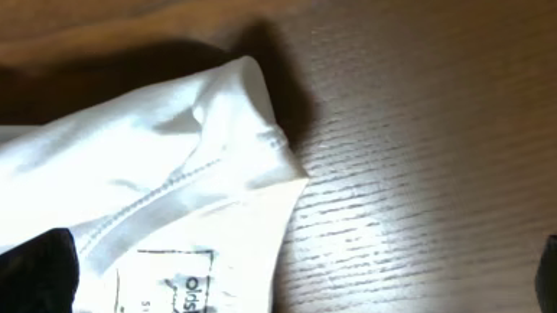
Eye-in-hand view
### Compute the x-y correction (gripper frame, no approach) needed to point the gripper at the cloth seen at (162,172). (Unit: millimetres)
left 56mm, then down 29mm

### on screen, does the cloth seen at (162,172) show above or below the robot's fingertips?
above

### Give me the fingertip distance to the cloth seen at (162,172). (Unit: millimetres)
101mm

